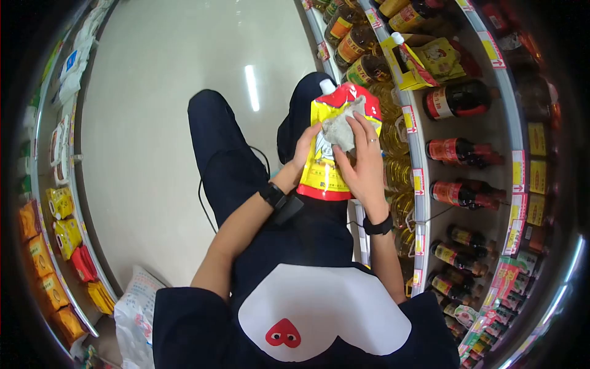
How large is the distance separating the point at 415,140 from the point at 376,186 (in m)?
0.343

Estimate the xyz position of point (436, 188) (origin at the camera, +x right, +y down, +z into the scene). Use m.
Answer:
(0.439, -0.013, 0.508)

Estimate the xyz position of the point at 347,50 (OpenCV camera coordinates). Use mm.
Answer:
(206, -660, 680)

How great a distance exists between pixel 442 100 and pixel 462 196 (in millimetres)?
301

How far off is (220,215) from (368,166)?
358 mm

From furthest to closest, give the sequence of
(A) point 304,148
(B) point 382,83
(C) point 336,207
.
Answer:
(B) point 382,83 > (C) point 336,207 > (A) point 304,148

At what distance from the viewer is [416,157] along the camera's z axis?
523 mm

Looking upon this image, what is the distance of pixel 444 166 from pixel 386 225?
486 millimetres

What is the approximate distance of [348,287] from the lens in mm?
255

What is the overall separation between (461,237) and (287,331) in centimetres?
68.4

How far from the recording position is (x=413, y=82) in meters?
0.390

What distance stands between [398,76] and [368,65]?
266 millimetres

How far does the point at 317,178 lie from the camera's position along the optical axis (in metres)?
0.353

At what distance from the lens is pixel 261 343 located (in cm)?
15.3

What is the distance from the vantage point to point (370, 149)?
0.306 metres

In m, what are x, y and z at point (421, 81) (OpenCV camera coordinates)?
(0.299, -0.282, 0.347)

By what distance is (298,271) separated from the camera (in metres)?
0.281

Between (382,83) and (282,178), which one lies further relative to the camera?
(382,83)

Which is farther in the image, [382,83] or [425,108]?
[382,83]

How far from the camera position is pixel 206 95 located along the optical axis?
41.2 centimetres

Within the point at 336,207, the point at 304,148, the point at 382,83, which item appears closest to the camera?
the point at 304,148

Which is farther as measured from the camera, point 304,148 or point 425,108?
point 425,108

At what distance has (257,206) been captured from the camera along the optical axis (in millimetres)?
368
